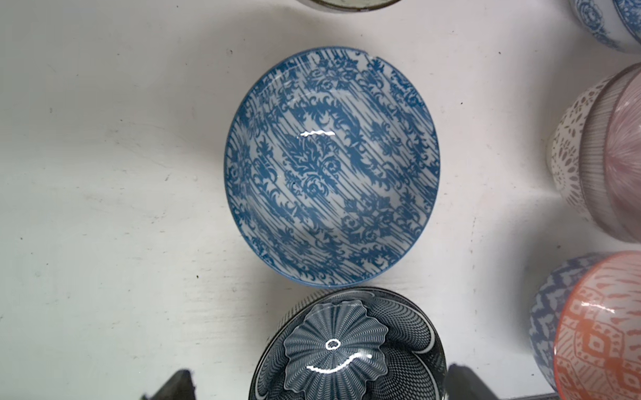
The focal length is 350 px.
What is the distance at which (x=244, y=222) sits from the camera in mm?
179

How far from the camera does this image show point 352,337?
0.804ft

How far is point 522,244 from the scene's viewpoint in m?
0.29

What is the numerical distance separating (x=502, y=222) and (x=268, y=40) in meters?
0.22

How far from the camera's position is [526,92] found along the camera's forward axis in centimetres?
27.0

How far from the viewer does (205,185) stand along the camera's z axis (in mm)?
225

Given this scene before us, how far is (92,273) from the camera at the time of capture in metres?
0.22

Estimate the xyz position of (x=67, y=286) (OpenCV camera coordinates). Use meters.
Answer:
(-0.149, 0.047, 0.213)

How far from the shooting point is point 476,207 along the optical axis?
0.27 meters

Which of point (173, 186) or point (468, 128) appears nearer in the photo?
point (173, 186)

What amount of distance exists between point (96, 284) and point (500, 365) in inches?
11.98

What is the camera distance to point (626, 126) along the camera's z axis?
0.845 feet

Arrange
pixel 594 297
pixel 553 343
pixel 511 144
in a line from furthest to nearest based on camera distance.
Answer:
pixel 594 297
pixel 511 144
pixel 553 343

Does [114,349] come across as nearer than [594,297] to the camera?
Yes

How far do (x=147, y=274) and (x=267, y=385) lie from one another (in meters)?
0.10

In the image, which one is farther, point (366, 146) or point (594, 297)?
point (594, 297)

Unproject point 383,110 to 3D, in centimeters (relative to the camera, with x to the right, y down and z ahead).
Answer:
(3.8, -5.1, 21.3)

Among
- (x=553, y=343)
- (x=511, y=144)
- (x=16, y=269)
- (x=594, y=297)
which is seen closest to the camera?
(x=16, y=269)

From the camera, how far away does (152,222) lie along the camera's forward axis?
0.22m

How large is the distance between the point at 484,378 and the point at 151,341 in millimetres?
255

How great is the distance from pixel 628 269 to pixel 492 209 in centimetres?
10.4

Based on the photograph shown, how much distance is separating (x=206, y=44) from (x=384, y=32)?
0.387 feet

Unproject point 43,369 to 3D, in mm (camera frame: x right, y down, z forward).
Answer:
(-164, 93, 216)
